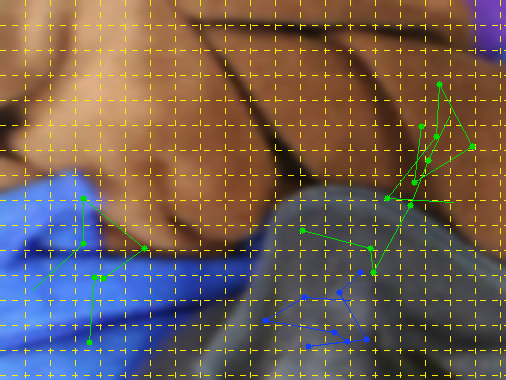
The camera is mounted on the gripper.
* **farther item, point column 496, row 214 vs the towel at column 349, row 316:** The towel at column 349, row 316
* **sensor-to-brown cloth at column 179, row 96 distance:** 0.18 meters
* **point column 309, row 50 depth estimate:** 0.20 meters
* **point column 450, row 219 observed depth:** 0.18 meters
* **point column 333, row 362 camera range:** 0.20 meters
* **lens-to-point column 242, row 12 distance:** 0.19 meters
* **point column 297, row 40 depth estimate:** 0.20 meters
